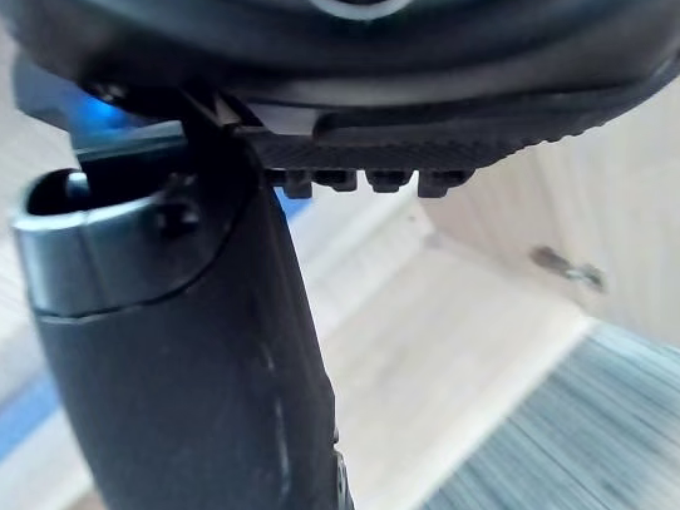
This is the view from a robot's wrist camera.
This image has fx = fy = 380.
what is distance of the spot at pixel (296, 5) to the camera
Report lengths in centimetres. 4.3 centimetres
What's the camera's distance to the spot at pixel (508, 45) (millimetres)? 46 millimetres
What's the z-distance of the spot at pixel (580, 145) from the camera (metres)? 0.295 metres
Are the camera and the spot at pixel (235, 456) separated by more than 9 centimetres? no
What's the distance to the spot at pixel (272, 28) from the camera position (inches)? 1.7 inches
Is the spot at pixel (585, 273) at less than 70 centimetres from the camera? yes
